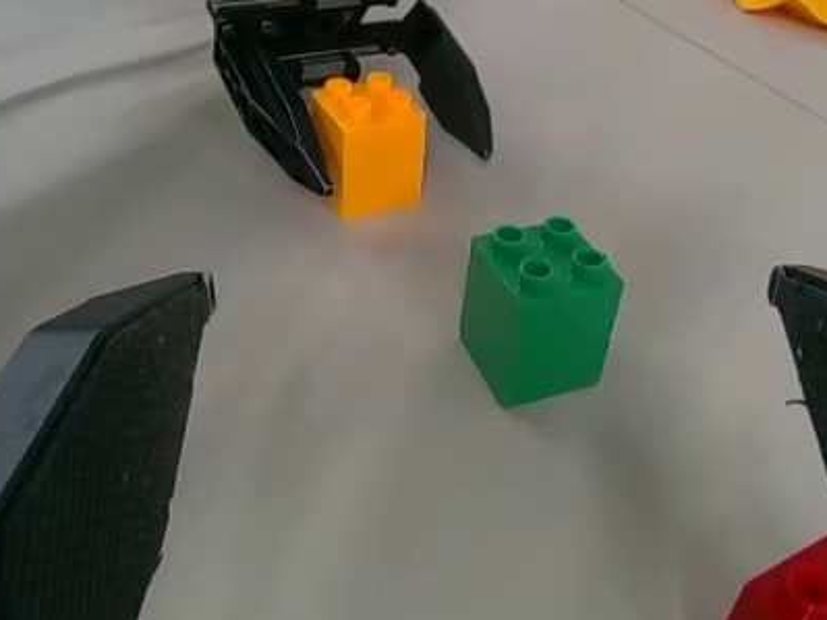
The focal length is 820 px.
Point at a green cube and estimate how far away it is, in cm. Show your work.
Location: (542, 299)
Opposite edges: (519, 226), (563, 390)
Span in pixels = sqrt((563 - 519)^2 + (390 - 226)^2) = 170 px
Physical span ≈ 4.9 cm
Depth = focal length * physical span / span in pixels = 820 * 4.9 / 170 = 23.6 cm
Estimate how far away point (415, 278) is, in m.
0.274
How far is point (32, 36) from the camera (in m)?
0.390
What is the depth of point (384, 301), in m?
0.263
